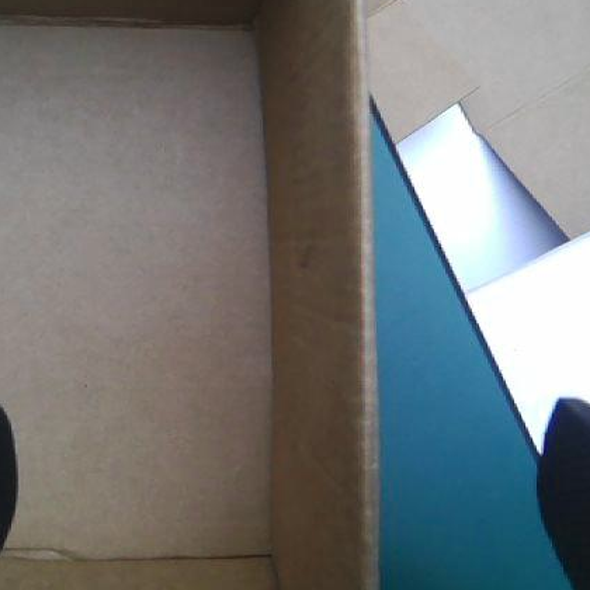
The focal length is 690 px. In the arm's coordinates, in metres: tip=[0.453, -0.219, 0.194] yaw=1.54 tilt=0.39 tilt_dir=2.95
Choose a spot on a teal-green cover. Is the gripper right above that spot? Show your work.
Teal-green cover: at (468, 562)
Spot straight below the gripper: (245, 368)
Offset right in the image ≈ 0.080 m
Offset up in the image ≈ -0.067 m
Image right, in the arm's axes = (cos(yaw), sin(yaw)) = (cos(1.54), sin(1.54)) = (0.031, 1.000)
Image up, in the arm's axes = (-sin(yaw), cos(yaw)) = (-1.000, 0.031)
Move = offset right × image right + offset up × image up = 0.080 × (0.031, 1.000) + (-0.067) × (-1.000, 0.031) = (0.069, 0.078) m
Goal = tip + move = (0.453, -0.219) + (0.069, 0.078) = (0.522, -0.141) m
Distance to move = √(0.069² + 0.078²) = 0.104 m
Lined up (within 0.02 m)? 0.104 ≥ 0.02, so no
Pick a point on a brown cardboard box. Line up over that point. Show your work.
Brown cardboard box: at (93, 180)
Spot straight below the gripper: (245, 368)
Offset right in the image ≈ -0.053 m
Offset up in the image ≈ 0.062 m
Image right, in the arm's axes = (cos(yaw), sin(yaw)) = (cos(1.54), sin(1.54)) = (0.031, 1.000)
Image up, in the arm's axes = (-sin(yaw), cos(yaw)) = (-1.000, 0.031)
Move = offset right × image right + offset up × image up = -0.053 × (0.031, 1.000) + 0.062 × (-1.000, 0.031) = (-0.064, -0.051) m
Goal = tip + move = (0.453, -0.219) + (-0.064, -0.051) = (0.389, -0.270) m
Distance to move = √((-0.064)² + (-0.051)²) = 0.082 m
Lined up before moving (within 0.02 m)? 0.082 ≥ 0.02, so no
